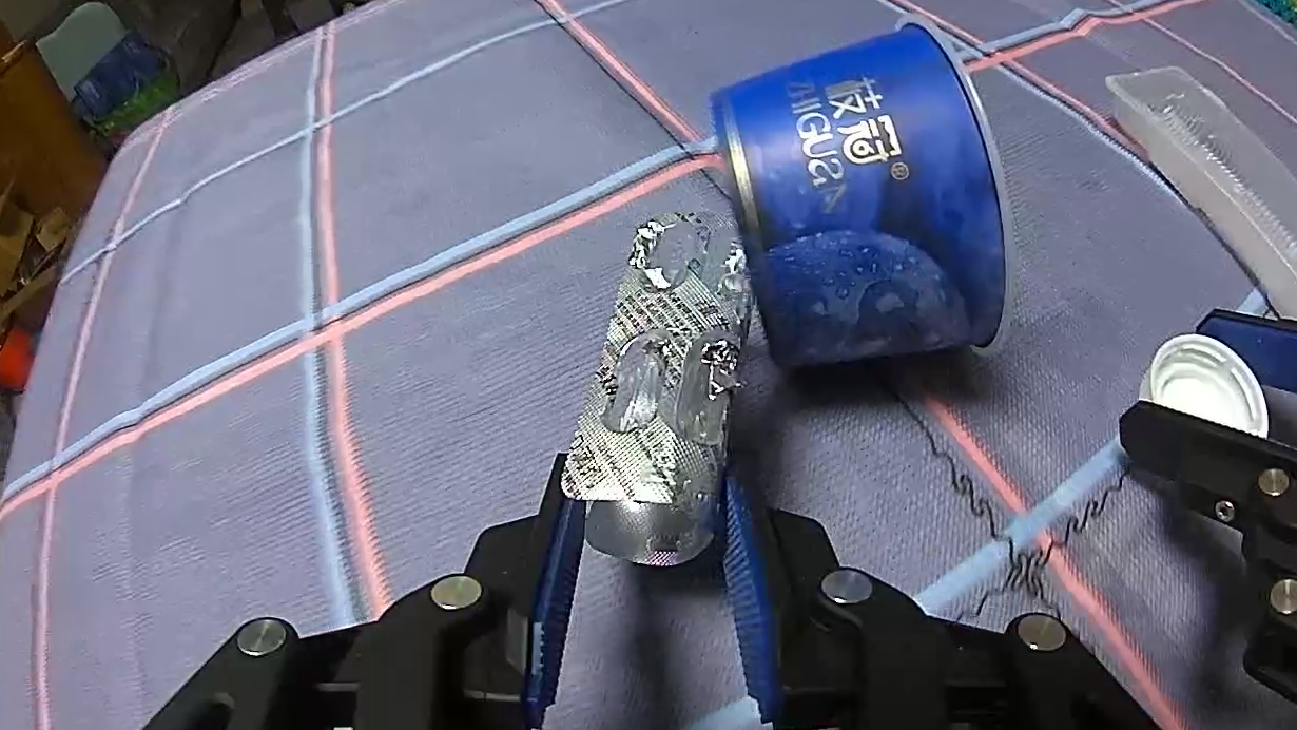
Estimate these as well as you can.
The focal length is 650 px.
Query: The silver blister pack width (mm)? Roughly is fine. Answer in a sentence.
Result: The true width of the silver blister pack is 25 millimetres.
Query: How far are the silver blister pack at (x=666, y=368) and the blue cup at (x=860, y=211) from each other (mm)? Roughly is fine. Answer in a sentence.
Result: Between the silver blister pack and the blue cup, the distance is 46 millimetres.
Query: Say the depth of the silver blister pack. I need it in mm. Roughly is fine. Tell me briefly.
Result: The depth of the silver blister pack is 116 millimetres.
